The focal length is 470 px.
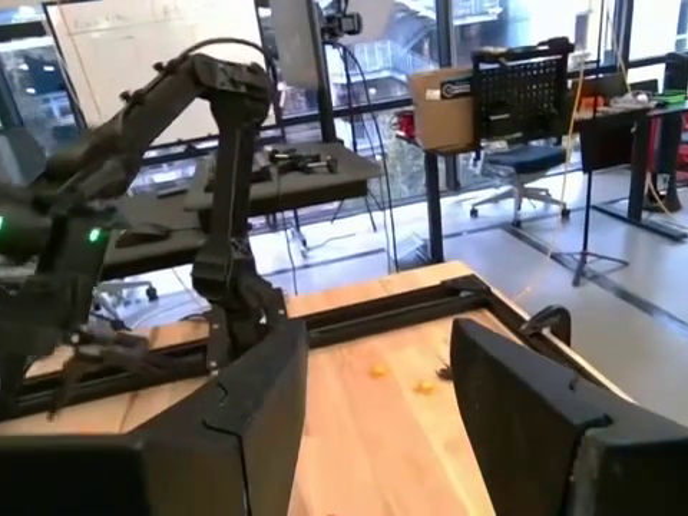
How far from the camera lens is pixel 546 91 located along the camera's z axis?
7.325 ft

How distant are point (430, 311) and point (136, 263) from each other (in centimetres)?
65.5

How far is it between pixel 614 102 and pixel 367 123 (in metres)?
1.660

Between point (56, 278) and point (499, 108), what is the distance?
216.1 cm

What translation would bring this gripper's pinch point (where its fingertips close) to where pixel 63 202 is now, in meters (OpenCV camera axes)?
(-0.273, -0.070, 0.322)

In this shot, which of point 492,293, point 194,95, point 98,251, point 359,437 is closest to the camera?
point 98,251

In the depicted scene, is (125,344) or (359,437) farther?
(359,437)

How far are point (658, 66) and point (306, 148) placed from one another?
145.62 inches

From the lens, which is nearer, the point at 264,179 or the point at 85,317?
the point at 85,317

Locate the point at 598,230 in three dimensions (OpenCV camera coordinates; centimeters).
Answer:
(169.6, -18.7, 308.5)

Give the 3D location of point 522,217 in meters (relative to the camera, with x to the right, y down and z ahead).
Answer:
(1.322, -0.303, 3.438)

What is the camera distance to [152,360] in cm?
66.3

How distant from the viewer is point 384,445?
50.0 centimetres

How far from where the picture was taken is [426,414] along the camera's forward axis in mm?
533

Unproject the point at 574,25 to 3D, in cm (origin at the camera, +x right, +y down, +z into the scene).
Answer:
(181.2, -183.5, 363.0)

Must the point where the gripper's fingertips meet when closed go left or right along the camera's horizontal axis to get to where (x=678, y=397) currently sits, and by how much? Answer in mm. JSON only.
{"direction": "right", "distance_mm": 1181}

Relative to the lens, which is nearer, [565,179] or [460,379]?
[460,379]

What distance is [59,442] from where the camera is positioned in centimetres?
3.5

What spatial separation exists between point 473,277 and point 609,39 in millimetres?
3866

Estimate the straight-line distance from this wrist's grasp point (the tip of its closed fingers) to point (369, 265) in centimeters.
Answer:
282.0

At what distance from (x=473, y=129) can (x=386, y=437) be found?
2.038m

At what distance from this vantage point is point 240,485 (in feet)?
0.189

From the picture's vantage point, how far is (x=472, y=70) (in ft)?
7.139

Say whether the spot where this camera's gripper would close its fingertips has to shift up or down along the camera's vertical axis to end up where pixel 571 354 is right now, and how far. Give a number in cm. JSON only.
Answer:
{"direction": "down", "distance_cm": 10.1}

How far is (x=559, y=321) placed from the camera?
630 millimetres

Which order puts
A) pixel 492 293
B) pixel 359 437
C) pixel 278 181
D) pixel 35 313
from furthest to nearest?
1. pixel 278 181
2. pixel 492 293
3. pixel 359 437
4. pixel 35 313

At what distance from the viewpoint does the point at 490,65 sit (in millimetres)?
2115
